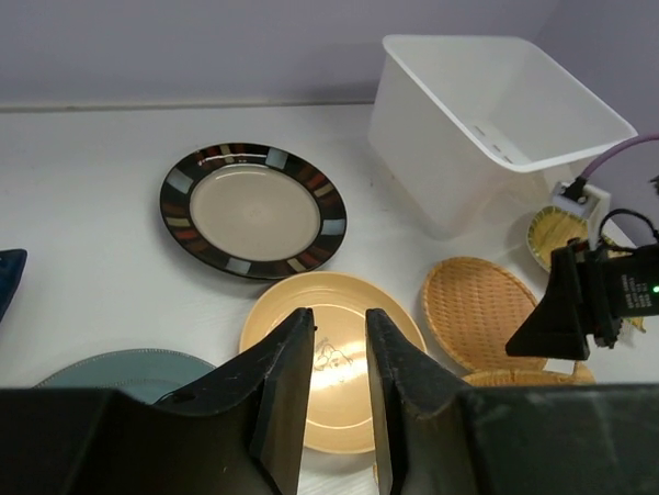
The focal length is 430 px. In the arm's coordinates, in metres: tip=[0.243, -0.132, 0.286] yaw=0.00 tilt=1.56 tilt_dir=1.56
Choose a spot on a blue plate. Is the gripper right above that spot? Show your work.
Blue plate: pixel (147, 373)
Going straight down, the gripper lands at: (251, 486)
Error right in the picture ≈ -0.105 m
Error up in the picture ≈ 0.085 m
Picture right, in the arm's axes = (cos(yaw), sin(yaw)) = (cos(0.00), sin(0.00)) = (1.000, 0.000)
Picture up, in the arm's axes = (-sin(yaw), cos(yaw)) = (0.000, 1.000)
Move = error right · picture right + error up · picture up = -0.105 · (1.000, 0.000) + 0.085 · (0.000, 1.000) = (-0.105, 0.085) m
Goal = tip + move = (0.243, -0.132) + (-0.105, 0.085) = (0.138, -0.047) m
Distance to move = √((-0.105)² + 0.085²) = 0.135 m
Lined up (within 0.02 m)? 0.135 ≥ 0.02, so no
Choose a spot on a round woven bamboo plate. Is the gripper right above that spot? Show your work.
Round woven bamboo plate: pixel (476, 302)
Going straight down, the gripper lands at: (251, 486)
Error right in the picture ≈ 0.251 m
Error up in the picture ≈ 0.227 m
Picture right, in the arm's axes = (cos(yaw), sin(yaw)) = (cos(0.00), sin(0.00)) = (1.000, 0.000)
Picture up, in the arm's axes = (-sin(yaw), cos(yaw)) = (0.000, 1.000)
Move = error right · picture right + error up · picture up = 0.251 · (1.000, 0.000) + 0.227 · (0.000, 1.000) = (0.251, 0.227) m
Goal = tip + move = (0.243, -0.132) + (0.251, 0.227) = (0.494, 0.095) m
Distance to move = √(0.251² + 0.227²) = 0.338 m
Lined up (within 0.02 m)? 0.338 ≥ 0.02, so no
